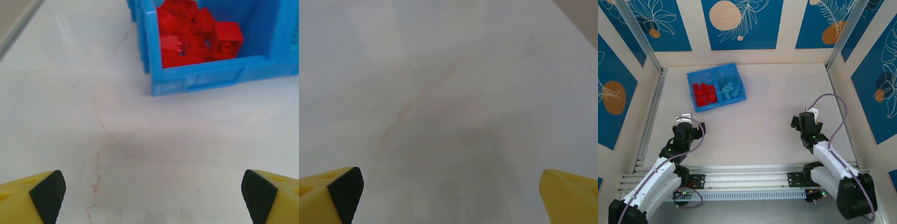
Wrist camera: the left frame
Query: What is the current distance between the fingertips and the red bricks at column 196, row 32? Give it in centimetres. Round it. Reply in plain English.
Result: The gap between the jaw tips and the red bricks at column 196, row 32 is about 27 cm.
